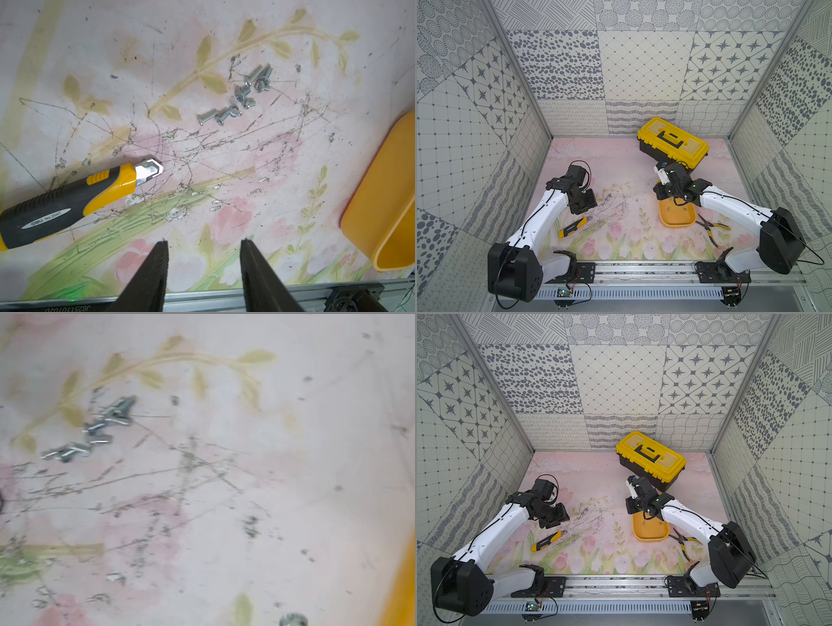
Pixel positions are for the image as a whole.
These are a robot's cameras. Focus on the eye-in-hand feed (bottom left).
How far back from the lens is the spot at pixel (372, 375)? Approximately 0.211m
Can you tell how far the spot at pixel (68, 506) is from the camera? Approximately 0.319m
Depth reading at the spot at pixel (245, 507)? Approximately 0.241m
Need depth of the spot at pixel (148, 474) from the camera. Approximately 0.286m
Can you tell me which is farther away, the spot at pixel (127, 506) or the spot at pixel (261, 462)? The spot at pixel (127, 506)
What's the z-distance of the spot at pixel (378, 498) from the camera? Approximately 0.198m
